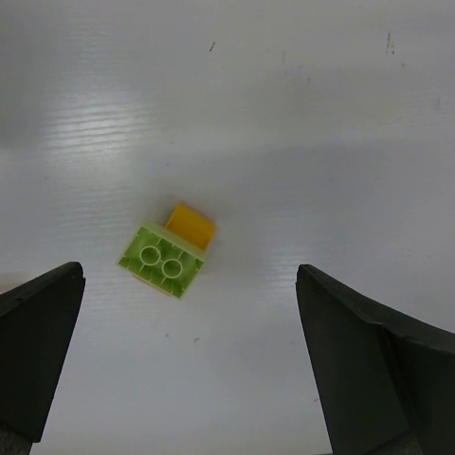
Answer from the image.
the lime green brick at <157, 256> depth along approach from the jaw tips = 5 cm.
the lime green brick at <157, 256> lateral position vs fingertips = Left: 2 cm.
